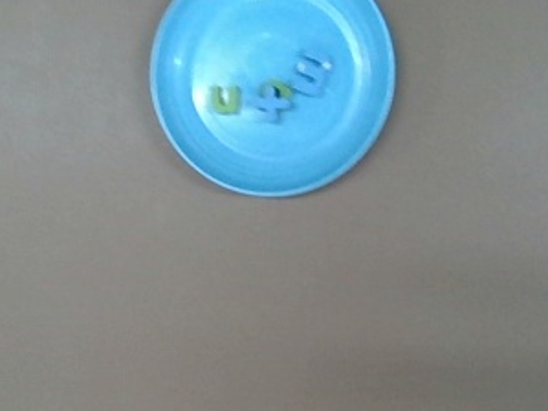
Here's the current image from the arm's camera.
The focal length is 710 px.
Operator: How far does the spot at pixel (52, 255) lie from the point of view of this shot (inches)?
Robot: Somewhere near 24.9 inches.
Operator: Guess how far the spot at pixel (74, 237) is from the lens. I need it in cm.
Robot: Depth: 63.1 centimetres.
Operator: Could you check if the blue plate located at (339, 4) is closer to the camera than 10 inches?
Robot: no
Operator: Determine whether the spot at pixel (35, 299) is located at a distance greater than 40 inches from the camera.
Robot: no
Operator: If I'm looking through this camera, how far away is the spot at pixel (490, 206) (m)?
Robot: Roughly 0.630 metres.
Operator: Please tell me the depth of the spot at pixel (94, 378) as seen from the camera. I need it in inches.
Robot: 25.1 inches or so.
